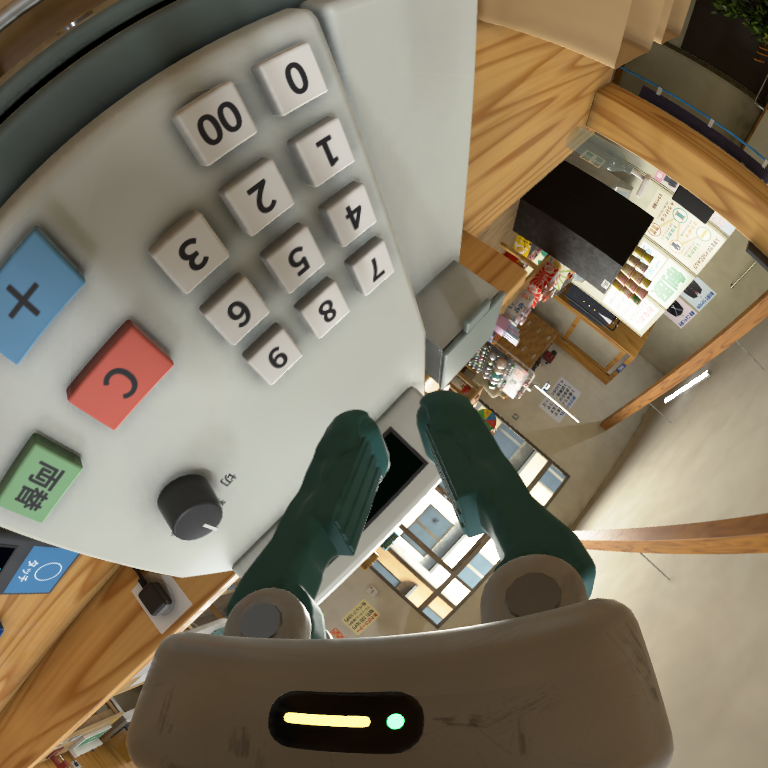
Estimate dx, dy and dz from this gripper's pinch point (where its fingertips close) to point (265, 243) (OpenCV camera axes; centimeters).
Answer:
(-5.3, -7.0, 2.5)

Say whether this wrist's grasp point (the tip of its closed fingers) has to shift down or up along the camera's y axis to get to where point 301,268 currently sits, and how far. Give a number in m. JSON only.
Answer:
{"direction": "up", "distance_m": 0.062}

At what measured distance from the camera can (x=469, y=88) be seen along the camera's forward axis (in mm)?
184

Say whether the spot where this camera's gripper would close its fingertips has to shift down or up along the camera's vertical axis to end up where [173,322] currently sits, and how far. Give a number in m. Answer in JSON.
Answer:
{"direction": "up", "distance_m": 0.038}

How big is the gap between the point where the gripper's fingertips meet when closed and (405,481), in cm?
18.8

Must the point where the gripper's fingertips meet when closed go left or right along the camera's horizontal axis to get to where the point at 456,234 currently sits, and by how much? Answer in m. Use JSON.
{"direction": "right", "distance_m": 0.054}

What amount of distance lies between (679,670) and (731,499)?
1402 millimetres

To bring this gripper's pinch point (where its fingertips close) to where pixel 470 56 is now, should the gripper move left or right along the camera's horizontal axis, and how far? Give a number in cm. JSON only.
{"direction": "right", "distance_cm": 4.2}

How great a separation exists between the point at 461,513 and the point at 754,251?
0.940 metres

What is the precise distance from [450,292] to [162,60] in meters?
0.273

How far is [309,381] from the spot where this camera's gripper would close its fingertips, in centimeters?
10.0

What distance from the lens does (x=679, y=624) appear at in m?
1.696

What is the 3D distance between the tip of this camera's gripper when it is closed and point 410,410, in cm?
18.9

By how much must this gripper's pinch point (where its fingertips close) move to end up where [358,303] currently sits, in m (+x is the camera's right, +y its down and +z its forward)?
(-0.019, -0.056, 0.082)

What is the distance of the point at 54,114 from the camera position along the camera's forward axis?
0.073 m

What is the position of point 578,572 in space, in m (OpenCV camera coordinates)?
(0.034, 0.033, 0.058)

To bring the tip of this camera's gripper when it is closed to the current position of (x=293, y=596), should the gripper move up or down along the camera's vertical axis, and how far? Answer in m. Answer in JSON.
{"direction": "down", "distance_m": 0.027}

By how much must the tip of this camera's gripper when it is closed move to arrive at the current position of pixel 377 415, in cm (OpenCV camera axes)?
(-1.1, 1.0, 18.3)

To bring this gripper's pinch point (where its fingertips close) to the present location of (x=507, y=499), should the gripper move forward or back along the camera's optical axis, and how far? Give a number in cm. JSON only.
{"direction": "back", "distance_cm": 4.4}

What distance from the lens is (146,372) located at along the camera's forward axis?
0.131 meters
